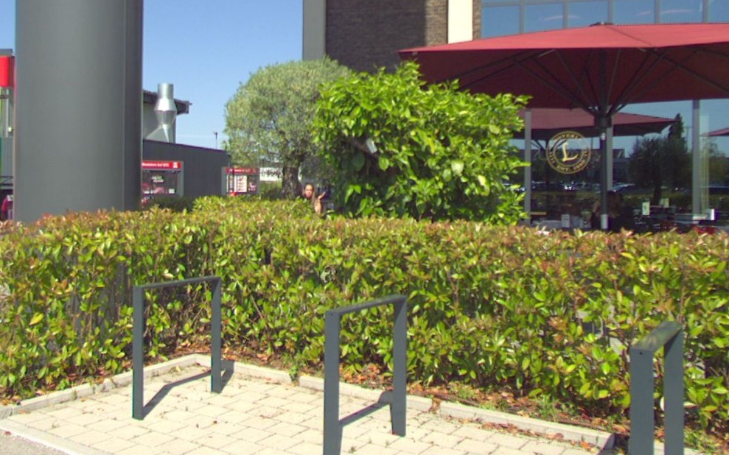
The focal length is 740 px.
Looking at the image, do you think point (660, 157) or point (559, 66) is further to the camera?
point (660, 157)

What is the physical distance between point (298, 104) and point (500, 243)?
17.5ft

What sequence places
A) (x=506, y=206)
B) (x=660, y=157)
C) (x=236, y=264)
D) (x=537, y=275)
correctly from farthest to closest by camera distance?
1. (x=660, y=157)
2. (x=506, y=206)
3. (x=236, y=264)
4. (x=537, y=275)

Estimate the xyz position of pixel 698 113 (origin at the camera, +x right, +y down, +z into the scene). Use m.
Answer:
(5.35, -1.84, 12.71)

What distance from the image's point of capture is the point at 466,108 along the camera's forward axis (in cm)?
642

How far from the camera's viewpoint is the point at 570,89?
10.8 metres

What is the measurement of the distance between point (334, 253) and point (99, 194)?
234 cm

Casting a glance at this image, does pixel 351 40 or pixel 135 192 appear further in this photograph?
pixel 351 40

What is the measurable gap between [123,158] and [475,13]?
1252cm

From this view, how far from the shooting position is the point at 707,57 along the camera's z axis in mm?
9455

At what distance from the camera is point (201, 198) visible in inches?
381

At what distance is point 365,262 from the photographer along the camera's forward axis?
525 cm

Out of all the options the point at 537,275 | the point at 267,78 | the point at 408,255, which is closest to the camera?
the point at 537,275

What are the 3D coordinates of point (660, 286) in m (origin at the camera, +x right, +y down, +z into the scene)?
(1.59, 0.30, 4.32)

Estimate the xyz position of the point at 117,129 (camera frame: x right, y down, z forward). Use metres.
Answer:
(-2.23, -0.86, 6.39)

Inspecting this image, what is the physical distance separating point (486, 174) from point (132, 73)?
3282mm

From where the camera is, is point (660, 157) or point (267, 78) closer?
point (267, 78)

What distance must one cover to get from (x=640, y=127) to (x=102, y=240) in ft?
46.3

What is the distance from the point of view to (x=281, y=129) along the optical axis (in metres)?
9.63

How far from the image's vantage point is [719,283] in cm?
409

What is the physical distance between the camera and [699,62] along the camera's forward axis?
32.2ft

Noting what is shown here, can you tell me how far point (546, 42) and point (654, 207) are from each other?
15783 mm

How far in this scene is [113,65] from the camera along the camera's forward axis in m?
6.35
